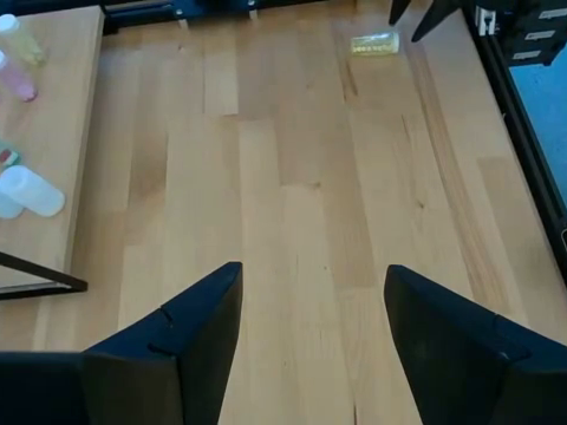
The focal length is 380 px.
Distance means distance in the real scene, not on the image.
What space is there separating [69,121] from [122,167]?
0.082 meters

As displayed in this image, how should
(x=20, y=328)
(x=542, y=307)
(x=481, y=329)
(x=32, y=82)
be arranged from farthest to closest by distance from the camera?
(x=32, y=82) → (x=20, y=328) → (x=542, y=307) → (x=481, y=329)

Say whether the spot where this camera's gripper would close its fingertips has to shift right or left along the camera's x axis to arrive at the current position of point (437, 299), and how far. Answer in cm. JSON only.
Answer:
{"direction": "right", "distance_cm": 2.3}

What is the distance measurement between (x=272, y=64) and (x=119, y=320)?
385 mm

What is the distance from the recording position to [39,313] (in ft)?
1.379

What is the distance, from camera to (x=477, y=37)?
1.722ft

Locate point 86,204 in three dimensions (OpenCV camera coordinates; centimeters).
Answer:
(-24.4, -1.0, 47.0)

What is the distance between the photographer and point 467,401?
0.219 feet

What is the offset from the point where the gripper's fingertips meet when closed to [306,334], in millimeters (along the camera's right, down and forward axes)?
(14, 106, 282)

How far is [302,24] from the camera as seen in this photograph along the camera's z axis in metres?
0.564

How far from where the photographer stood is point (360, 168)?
0.461m

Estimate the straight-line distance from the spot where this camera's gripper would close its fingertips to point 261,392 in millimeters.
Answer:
309

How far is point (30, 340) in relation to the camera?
409 mm

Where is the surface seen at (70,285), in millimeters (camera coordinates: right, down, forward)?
(-224, 76, 397)

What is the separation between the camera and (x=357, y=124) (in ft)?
1.595

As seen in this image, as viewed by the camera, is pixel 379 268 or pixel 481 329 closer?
pixel 481 329

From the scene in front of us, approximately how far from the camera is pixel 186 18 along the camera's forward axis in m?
0.584

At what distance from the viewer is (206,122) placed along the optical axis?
507 millimetres

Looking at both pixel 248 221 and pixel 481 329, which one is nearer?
pixel 481 329

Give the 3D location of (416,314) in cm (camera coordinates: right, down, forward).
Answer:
(3.0, 2.3, 8.5)

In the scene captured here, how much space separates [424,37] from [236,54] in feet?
0.873

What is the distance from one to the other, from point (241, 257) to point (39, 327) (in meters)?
0.235

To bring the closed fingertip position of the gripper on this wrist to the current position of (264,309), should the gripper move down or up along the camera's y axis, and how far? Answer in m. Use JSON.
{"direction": "down", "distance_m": 0.083}

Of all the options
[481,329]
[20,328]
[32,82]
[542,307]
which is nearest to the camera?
[481,329]

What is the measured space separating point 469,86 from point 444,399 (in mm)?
511

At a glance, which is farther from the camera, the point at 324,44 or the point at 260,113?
the point at 324,44

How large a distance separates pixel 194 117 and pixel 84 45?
18.1 centimetres
